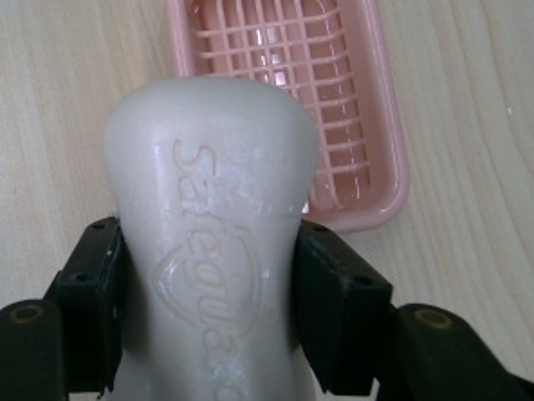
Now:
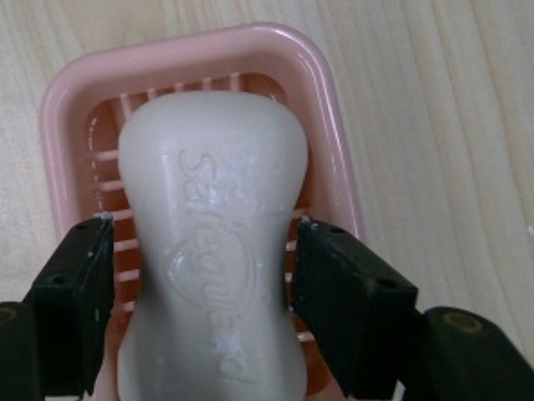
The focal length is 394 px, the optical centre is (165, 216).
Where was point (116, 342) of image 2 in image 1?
hidden
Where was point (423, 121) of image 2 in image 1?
[429, 29]
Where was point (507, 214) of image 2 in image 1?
[492, 98]
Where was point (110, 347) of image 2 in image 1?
hidden
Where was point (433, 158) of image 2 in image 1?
[437, 56]
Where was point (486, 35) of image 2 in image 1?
out of view
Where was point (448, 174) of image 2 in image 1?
[448, 68]
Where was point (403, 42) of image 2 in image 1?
out of view
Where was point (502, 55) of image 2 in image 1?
out of view
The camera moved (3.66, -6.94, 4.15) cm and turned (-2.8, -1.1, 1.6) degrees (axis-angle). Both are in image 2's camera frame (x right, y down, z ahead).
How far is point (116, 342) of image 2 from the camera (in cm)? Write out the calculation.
In image 1: hidden, so can't triangulate
Estimated depth ~ 9.6 cm
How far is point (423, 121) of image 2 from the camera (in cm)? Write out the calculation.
In image 1: (429, 29)
Lens distortion: small
Without the rotation = (429, 29) rotated by (2.8, 1.1, -1.6) degrees = (441, -6)
Parallax in y = -6 - 121 = -127 px
Pixels from centre = -6 - 216 = -222 px
Depth = (focal length * move down - pixels from centre * move ahead) / parallax = (394 * (-6.94) - (-222) * 4.15) / (-127) = (-2734.36 - (-921.3)) / (-127) = -1813.06 / (-127) = 14.3 cm
